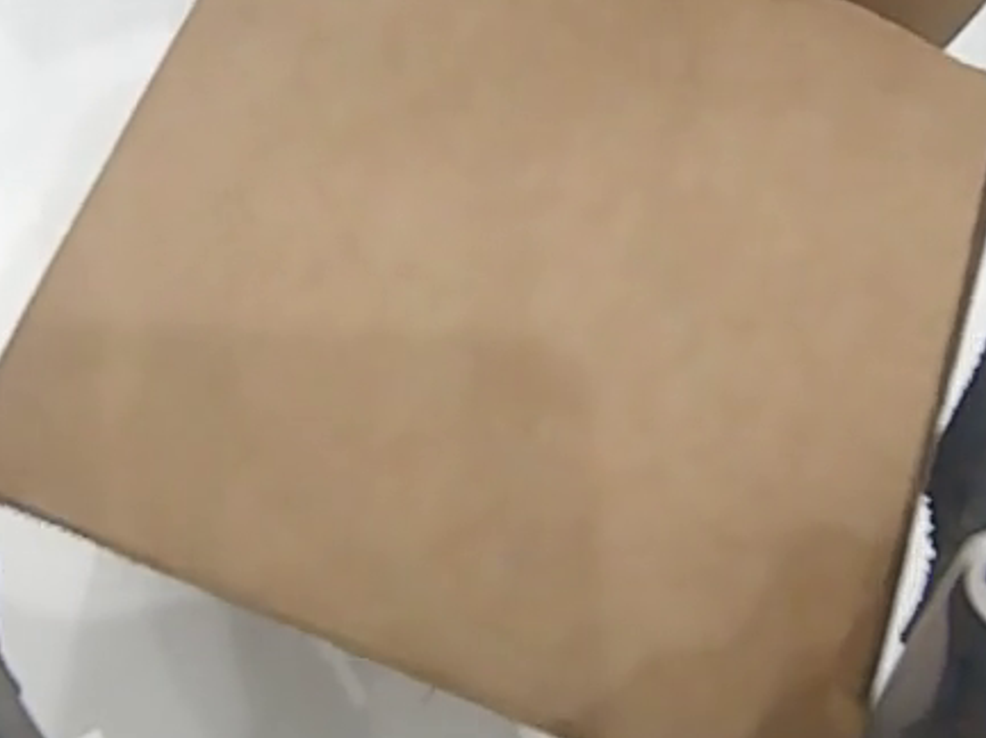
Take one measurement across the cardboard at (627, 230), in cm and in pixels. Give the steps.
Physical span ≈ 8.2 cm
Endpoints: (176, 42), (947, 363)
Span in the image = √((947 − 176)² + (363 − 42)²) = 835 px
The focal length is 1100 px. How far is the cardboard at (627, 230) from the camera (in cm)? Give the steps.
Distance from the camera = focal length × physical span / span in the image = 1100 × 8.2 / 835 = 10.8 cm
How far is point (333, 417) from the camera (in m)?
0.10
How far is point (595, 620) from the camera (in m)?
0.09
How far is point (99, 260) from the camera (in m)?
0.10
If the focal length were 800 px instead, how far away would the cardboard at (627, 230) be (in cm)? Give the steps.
Distance from the camera = focal length × physical span / span in the image = 800 × 8.2 / 835 = 7.9 cm
